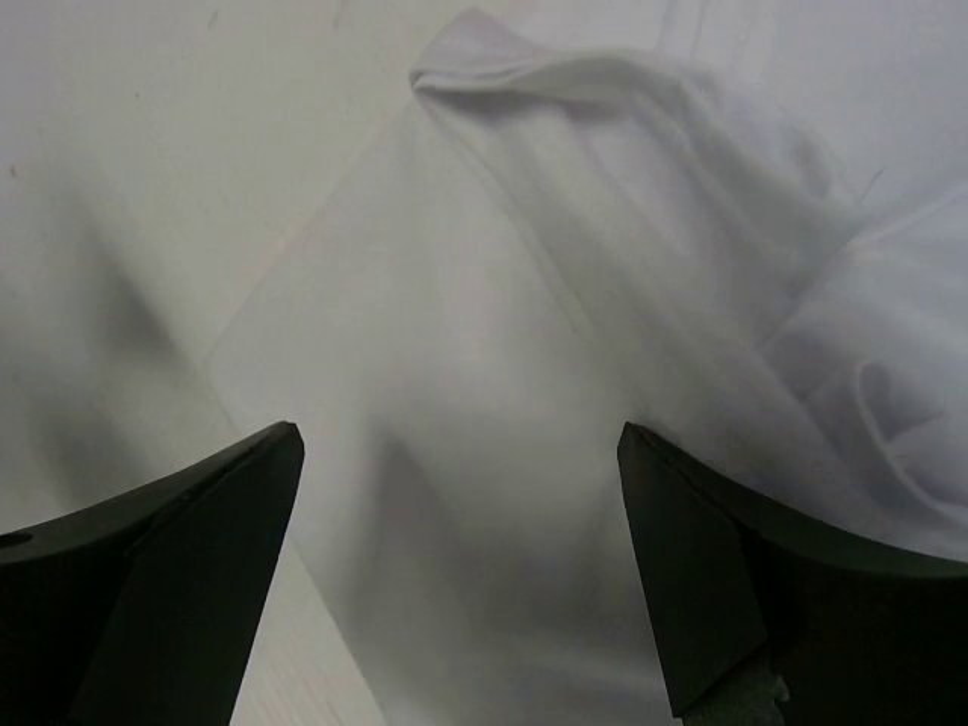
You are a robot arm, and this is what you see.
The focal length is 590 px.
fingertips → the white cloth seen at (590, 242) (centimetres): 7
